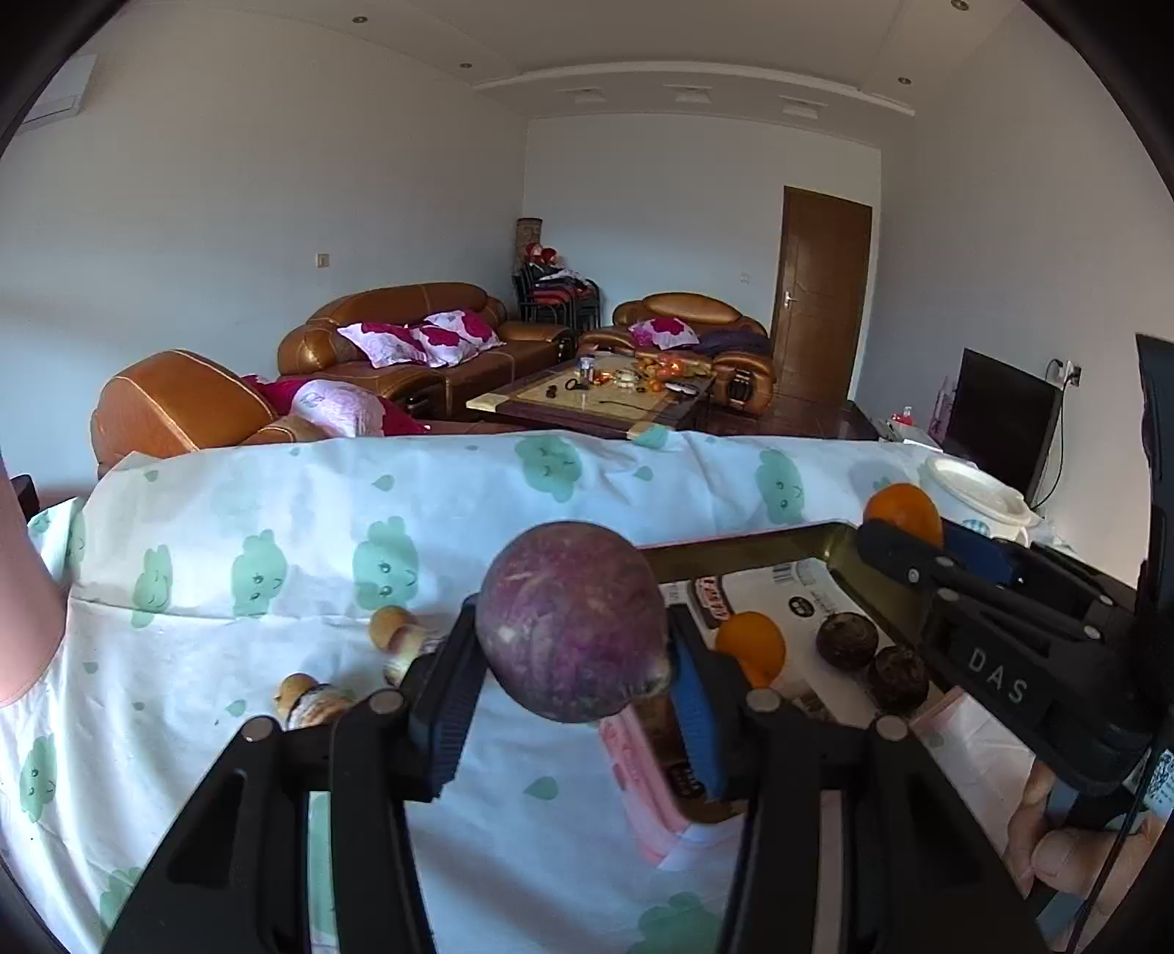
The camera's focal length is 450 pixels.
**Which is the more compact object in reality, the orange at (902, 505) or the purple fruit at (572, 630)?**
the orange

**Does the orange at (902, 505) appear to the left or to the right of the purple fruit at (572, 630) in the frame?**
right

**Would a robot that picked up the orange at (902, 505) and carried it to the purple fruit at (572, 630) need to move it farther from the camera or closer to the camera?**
closer

